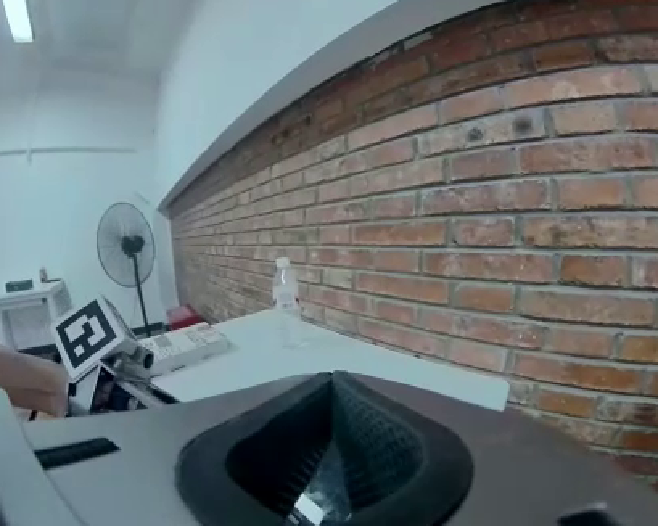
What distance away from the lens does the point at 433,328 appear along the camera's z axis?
1.548 ft

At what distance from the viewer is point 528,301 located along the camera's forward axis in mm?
338

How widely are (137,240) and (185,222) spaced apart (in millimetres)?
592

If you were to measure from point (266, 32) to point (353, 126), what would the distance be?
0.414m

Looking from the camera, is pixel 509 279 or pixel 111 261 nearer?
pixel 509 279

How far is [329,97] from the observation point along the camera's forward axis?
594 mm

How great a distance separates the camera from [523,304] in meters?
0.344

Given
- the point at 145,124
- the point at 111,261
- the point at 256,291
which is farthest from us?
the point at 145,124

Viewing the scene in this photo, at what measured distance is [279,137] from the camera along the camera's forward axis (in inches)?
30.77

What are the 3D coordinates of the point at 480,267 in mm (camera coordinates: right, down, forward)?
(270, 10, 393)

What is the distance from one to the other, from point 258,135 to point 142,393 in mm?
948

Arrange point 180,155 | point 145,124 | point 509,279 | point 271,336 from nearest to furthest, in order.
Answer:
1. point 509,279
2. point 271,336
3. point 180,155
4. point 145,124

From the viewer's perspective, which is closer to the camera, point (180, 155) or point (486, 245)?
point (486, 245)

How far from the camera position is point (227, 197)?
3.792 ft

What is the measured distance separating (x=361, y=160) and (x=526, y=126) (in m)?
0.355

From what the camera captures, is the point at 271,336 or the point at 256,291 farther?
the point at 256,291

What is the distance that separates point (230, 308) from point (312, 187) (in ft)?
2.957

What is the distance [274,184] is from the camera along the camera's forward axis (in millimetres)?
832

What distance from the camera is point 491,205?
0.365 metres

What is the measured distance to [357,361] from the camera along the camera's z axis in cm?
51.8

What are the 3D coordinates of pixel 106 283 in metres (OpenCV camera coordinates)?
(-2.470, 0.253, 2.161)

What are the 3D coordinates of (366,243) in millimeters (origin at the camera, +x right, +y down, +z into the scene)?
(88, -46, 573)

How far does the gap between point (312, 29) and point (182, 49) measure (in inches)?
71.40
